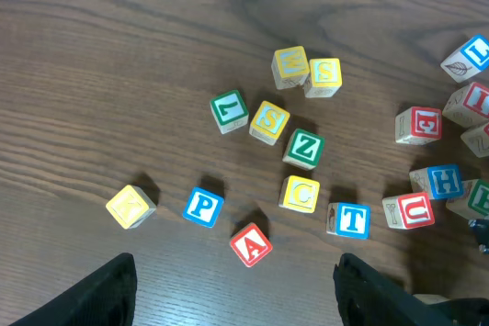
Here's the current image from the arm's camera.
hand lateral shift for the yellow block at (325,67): right: 0.093 m
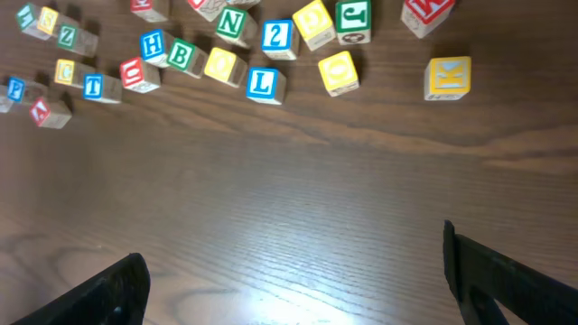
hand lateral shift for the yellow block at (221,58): left: 0.068 m
